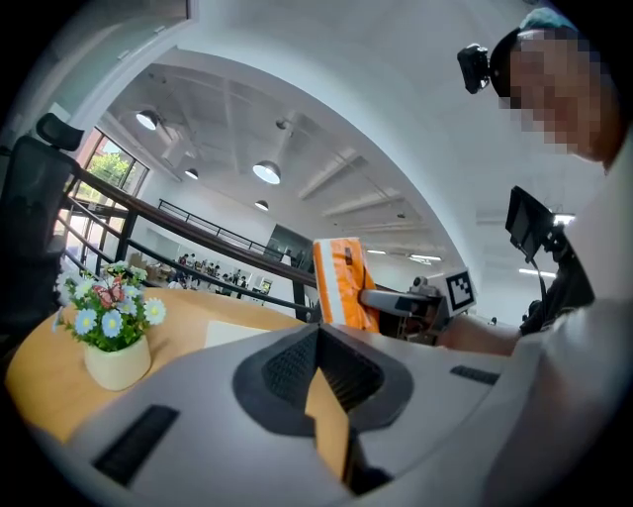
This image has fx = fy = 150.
Question: How much distance separates the camera from the container seen at 235,334?
Answer: Roughly 26 cm

Question: From the packet seen at 338,280, how far is the container seen at 235,334?
Answer: Roughly 23 cm

Question: For the log: distance between the point at 349,182 and the point at 209,227?
Answer: Roughly 492 cm

Question: Would you say the point at 214,157 sits under 650 cm away from the camera? (yes/no)
Answer: Yes

Question: Does the camera see the packet seen at 338,280 from a shorter distance than the point at 334,206? (yes/no)
Answer: Yes

Question: I'd like the distance from the camera to the point at 349,182.
Answer: Roughly 375 cm

Question: i need the depth for the point at 209,227
Answer: Roughly 464 cm

